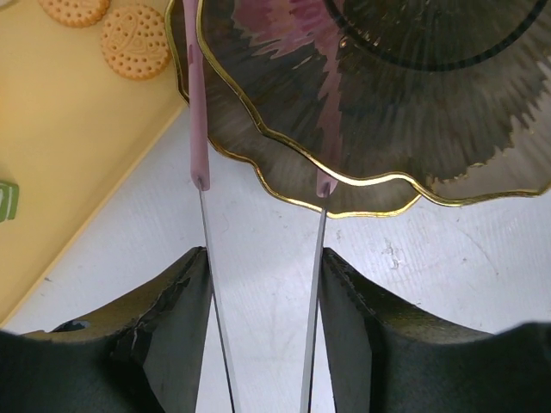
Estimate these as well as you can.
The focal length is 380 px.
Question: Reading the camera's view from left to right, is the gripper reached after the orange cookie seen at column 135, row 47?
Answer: yes

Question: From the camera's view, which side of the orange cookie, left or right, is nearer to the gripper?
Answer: right

